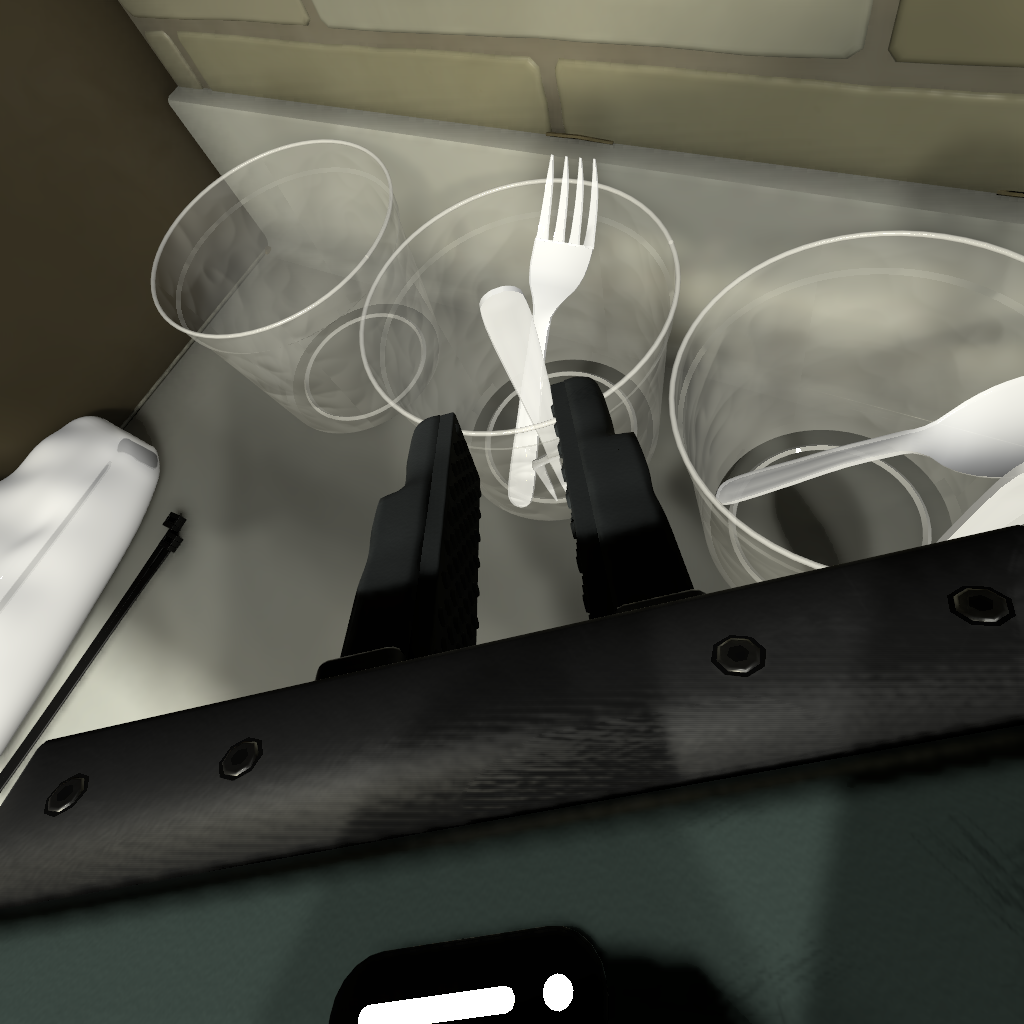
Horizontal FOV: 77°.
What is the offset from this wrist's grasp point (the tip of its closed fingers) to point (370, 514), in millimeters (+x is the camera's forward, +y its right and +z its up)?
(180, -74, -20)

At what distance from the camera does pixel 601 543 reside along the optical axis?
95 millimetres

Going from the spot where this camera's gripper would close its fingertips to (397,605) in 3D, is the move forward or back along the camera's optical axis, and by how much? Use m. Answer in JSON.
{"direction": "back", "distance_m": 0.055}

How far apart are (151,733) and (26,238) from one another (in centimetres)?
37.1

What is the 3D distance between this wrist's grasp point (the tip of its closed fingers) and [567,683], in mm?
97

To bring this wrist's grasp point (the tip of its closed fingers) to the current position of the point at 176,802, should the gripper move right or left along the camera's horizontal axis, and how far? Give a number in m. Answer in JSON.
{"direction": "left", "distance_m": 0.034}

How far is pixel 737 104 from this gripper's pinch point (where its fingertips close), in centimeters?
15.2

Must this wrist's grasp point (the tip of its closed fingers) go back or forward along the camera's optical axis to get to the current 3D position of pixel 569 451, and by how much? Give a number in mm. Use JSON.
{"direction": "back", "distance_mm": 32}

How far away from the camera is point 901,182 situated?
20.7 centimetres

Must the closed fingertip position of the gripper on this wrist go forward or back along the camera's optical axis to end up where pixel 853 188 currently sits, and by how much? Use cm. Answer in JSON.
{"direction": "forward", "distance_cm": 5.9}

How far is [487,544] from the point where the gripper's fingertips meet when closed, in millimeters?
159

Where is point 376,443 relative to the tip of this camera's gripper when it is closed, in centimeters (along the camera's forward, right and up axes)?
(19.9, -7.5, 1.9)

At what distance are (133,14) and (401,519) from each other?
1.230 feet

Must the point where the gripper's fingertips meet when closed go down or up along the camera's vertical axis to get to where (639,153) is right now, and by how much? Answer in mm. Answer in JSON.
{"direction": "up", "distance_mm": 118}

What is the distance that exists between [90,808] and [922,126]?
0.832 feet

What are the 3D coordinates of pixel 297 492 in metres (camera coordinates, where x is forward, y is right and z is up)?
(0.350, -0.117, 0.011)

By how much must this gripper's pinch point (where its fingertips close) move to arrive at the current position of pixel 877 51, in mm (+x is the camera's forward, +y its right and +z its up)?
(30, 103, 112)

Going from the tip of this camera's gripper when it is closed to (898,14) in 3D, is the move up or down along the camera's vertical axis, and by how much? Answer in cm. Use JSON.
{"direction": "up", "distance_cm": 11.4}

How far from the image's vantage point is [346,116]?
305mm

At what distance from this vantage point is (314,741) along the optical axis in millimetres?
65
